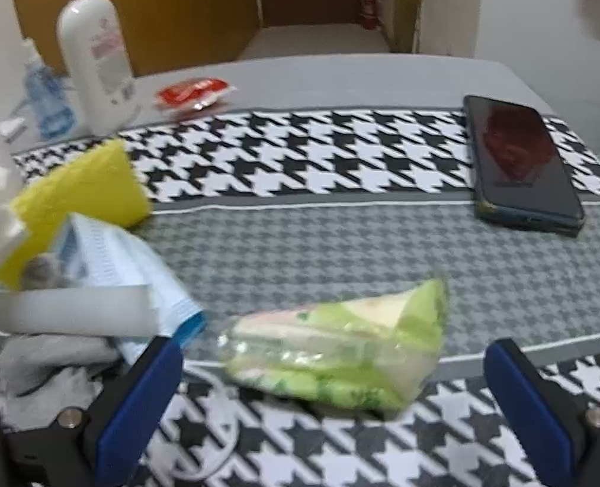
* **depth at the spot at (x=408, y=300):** 0.123 m
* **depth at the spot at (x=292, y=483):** 0.118 m
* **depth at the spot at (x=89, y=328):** 0.145 m
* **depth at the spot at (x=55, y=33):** 1.094 m
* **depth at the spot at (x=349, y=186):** 0.232 m
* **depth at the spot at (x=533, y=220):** 0.186 m
